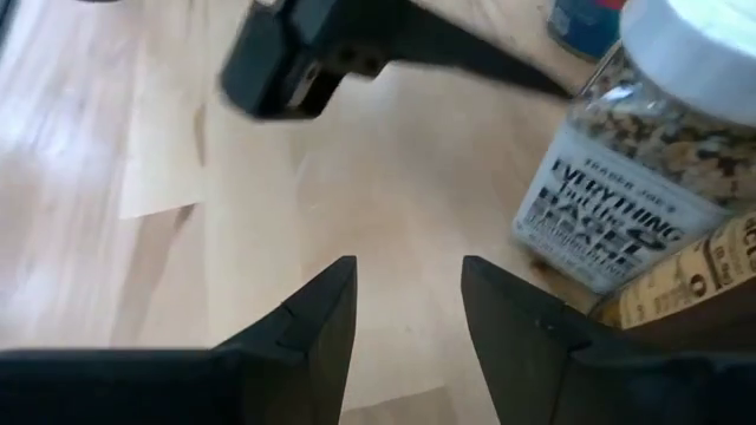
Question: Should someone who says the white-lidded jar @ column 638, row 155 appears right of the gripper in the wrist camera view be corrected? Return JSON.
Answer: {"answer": "no"}

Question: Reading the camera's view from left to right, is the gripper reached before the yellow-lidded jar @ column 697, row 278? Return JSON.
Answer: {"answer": "yes"}

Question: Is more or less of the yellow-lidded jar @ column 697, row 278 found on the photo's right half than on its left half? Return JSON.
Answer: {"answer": "more"}

